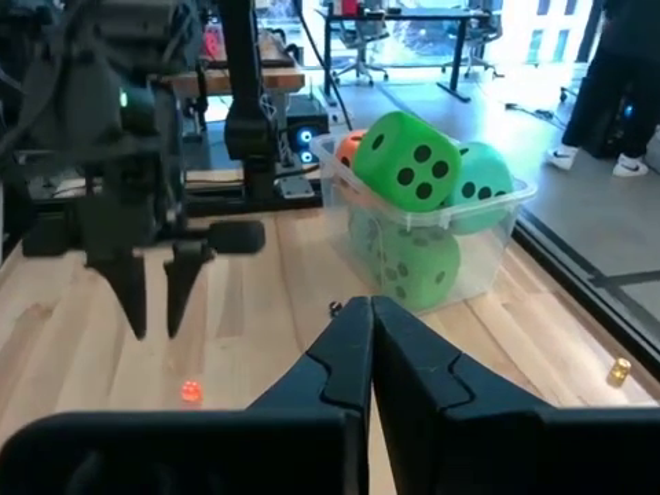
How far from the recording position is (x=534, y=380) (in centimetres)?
44.6

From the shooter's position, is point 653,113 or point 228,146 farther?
point 653,113

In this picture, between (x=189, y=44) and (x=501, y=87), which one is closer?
(x=189, y=44)

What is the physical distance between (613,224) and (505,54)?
3205mm

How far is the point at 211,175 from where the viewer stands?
32.78 inches

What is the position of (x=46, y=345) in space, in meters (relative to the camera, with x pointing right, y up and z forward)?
(-0.305, -0.106, 0.482)

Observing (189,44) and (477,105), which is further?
(477,105)

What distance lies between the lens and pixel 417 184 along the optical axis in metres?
0.42

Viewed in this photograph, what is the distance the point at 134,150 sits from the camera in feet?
1.02

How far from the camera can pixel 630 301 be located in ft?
6.11

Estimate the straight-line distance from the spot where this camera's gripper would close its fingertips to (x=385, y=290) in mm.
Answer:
430

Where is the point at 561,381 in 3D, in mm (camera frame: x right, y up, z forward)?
(233, -135, 444)

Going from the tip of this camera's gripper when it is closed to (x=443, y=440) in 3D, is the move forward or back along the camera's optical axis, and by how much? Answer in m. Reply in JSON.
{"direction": "back", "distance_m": 0.048}

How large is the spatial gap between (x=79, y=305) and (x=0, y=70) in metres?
0.33

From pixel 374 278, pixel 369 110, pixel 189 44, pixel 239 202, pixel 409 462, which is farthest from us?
pixel 369 110

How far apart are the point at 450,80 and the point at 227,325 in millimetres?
4775

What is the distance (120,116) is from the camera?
28.5cm

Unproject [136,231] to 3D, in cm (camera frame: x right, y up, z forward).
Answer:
(-13.2, 1.1, 30.7)

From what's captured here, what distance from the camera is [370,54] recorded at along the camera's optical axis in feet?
15.12

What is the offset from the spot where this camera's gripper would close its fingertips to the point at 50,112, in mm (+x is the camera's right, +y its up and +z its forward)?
(-187, 103, 171)

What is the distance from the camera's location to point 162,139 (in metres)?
0.34

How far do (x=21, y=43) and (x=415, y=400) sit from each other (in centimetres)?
200.2

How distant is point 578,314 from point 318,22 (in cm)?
420.4

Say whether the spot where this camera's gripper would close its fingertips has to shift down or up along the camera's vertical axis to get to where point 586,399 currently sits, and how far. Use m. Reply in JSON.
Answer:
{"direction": "down", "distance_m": 0.129}

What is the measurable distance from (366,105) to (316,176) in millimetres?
3595

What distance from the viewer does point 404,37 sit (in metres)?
4.59

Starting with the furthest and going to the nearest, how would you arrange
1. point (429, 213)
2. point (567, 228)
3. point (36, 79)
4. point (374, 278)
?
1. point (567, 228)
2. point (374, 278)
3. point (429, 213)
4. point (36, 79)
